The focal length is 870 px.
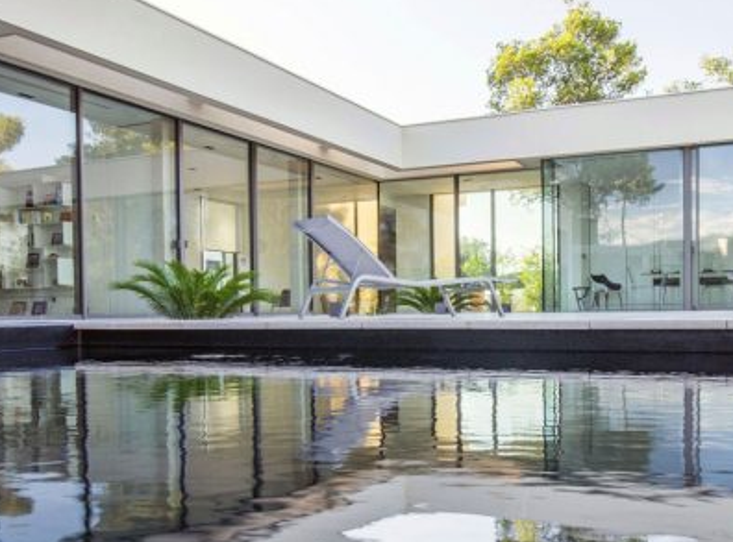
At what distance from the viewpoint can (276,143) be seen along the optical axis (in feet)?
44.2

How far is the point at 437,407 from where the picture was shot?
113 inches

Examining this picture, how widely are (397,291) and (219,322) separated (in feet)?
25.9

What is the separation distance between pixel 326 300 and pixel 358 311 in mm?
578

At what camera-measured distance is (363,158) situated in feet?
46.8

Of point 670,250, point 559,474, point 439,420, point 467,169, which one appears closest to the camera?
point 559,474

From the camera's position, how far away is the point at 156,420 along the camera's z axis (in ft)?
8.59

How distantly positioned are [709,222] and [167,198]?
7.72 meters

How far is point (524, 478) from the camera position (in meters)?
1.59

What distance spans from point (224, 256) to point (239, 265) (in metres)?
0.29

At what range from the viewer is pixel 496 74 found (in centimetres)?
2468

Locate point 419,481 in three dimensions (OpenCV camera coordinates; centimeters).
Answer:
(10, 39, 158)

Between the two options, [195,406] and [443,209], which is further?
[443,209]

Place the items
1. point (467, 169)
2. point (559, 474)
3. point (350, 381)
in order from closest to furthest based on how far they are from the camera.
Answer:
point (559, 474)
point (350, 381)
point (467, 169)

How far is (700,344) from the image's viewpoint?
4.84 m

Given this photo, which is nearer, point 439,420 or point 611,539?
point 611,539

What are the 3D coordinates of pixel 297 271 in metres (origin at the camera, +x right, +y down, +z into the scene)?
(-1.07, 0.02, 14.09)

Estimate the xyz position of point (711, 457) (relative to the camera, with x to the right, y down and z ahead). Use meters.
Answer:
(0.73, 0.40, 1.77)

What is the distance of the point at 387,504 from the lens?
140 centimetres

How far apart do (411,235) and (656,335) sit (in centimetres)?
1190

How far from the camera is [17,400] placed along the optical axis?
3.48 metres

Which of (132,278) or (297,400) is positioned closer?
(297,400)

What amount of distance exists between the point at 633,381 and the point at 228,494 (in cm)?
280
